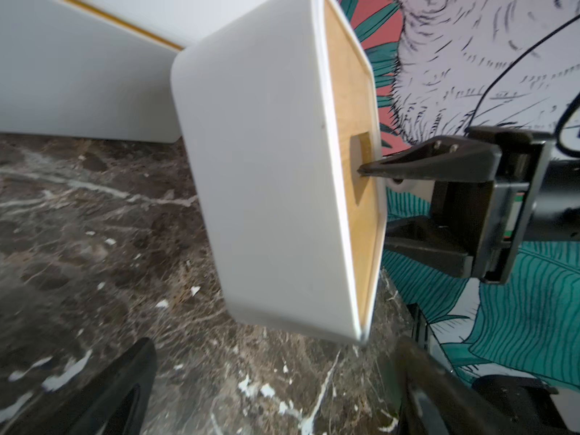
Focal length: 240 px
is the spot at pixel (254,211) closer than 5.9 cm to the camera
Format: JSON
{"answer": false}
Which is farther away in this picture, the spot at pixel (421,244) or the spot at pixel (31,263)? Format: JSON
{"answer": "spot at pixel (421,244)"}
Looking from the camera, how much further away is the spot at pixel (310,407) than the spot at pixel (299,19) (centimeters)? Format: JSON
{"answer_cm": 16.5}
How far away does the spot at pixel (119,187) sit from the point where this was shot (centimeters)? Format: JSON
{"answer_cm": 18.0}
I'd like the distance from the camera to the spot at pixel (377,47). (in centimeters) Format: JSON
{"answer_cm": 58.6}
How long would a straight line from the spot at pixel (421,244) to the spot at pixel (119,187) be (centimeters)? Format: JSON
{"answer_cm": 23.4}
